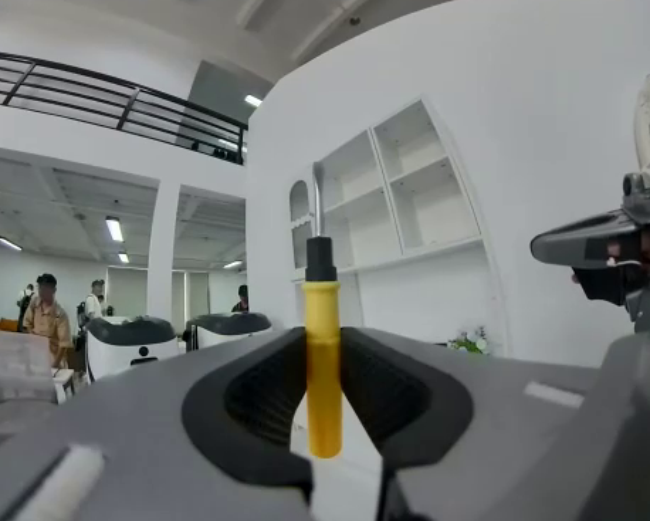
<question>How far off is the handle at <321, 348> from whoever took this picture?</question>
<answer>11.0 centimetres</answer>
<question>Camera distance of pixel <129, 287>?</question>
<answer>475.4 centimetres</answer>
<question>Compute the norm of the vector from the handle at <321, 348> to pixel <399, 249>.</question>
<answer>75.5 centimetres</answer>
<question>Please compare pixel <312, 352> and pixel <240, 325> and say which is nearer to the camera.</question>
<answer>Pixel <312, 352></answer>
<question>Determine the distance from pixel <240, 325> to pixel <348, 369>.</question>
<answer>149.2 centimetres</answer>
